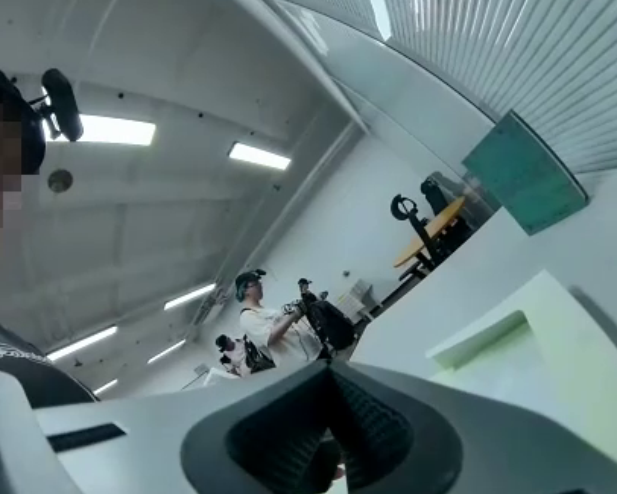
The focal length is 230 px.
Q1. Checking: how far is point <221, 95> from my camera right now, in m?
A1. 2.696 m.

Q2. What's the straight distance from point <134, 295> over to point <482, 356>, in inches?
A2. 226.5 in.

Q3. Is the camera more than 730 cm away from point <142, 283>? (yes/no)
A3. No.

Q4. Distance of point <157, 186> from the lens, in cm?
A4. 312.3 cm.

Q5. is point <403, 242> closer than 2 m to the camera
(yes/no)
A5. No.

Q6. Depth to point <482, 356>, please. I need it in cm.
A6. 28.1 cm.

